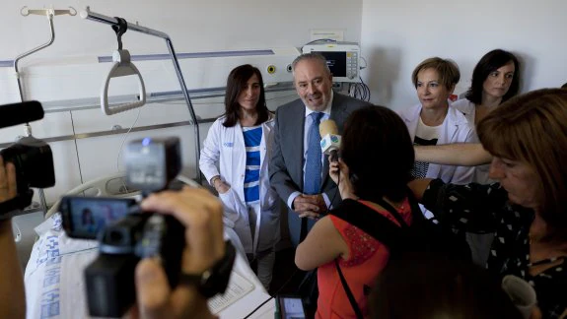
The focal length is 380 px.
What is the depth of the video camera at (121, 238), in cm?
44.0
